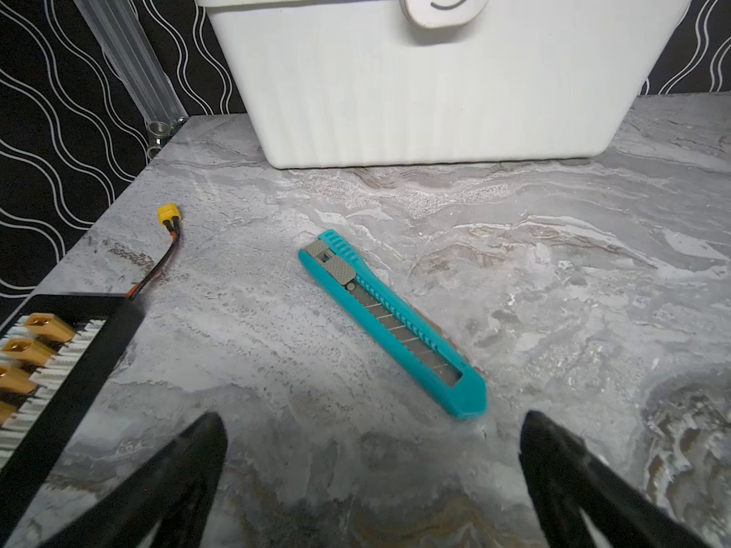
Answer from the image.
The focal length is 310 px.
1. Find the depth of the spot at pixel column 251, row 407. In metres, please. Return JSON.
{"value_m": 0.167}
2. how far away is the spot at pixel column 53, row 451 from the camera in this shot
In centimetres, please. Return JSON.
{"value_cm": 15.9}
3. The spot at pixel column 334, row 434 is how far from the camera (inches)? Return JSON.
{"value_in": 6.1}
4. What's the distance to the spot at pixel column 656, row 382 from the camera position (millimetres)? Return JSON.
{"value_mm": 154}
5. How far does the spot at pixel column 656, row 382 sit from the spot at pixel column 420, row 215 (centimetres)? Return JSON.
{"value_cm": 16.8}
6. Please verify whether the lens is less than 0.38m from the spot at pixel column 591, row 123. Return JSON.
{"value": true}
